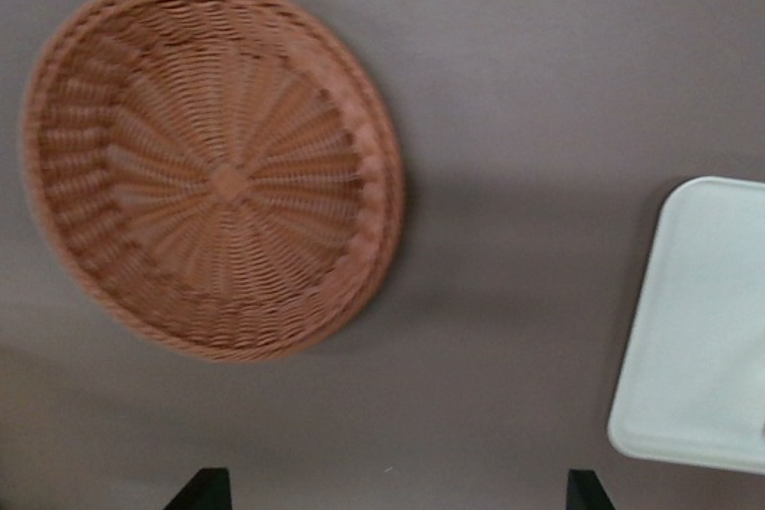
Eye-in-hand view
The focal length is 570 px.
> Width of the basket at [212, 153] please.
29.2 centimeters
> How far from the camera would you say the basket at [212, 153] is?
47.0 centimeters
